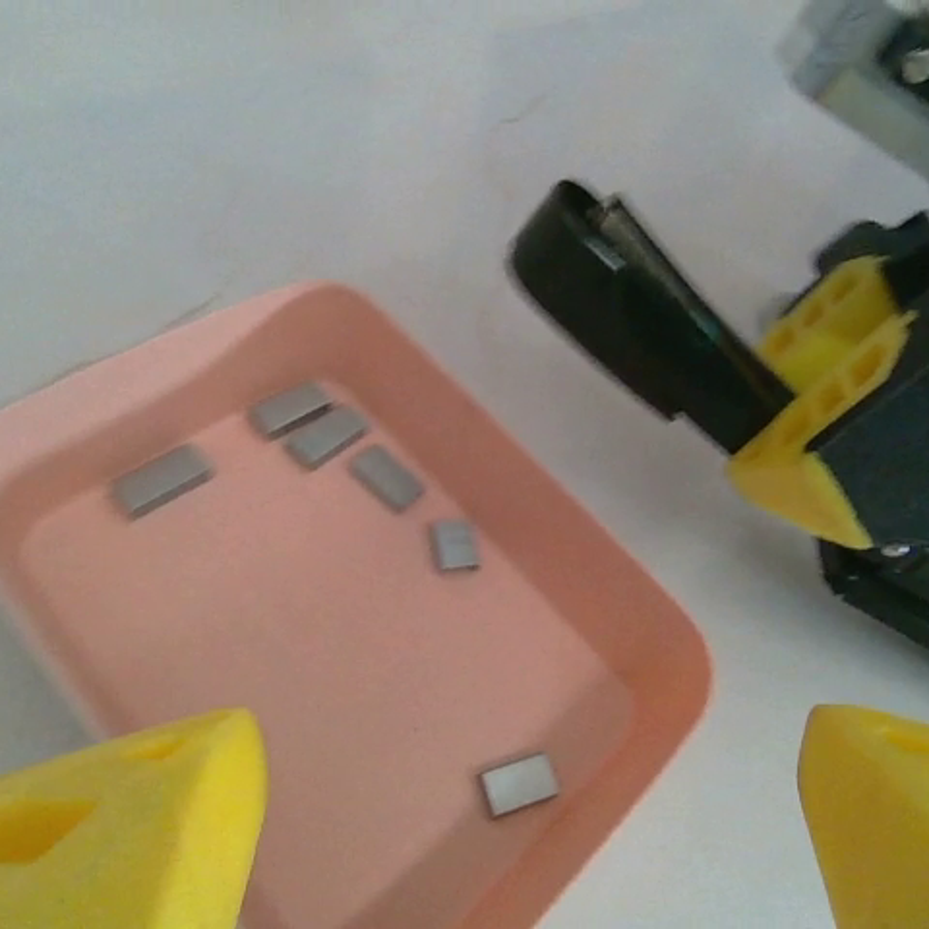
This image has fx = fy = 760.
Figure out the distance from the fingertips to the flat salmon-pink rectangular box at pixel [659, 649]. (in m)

0.132 meters

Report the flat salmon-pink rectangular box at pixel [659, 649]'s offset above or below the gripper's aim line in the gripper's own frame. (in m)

0.071 meters down

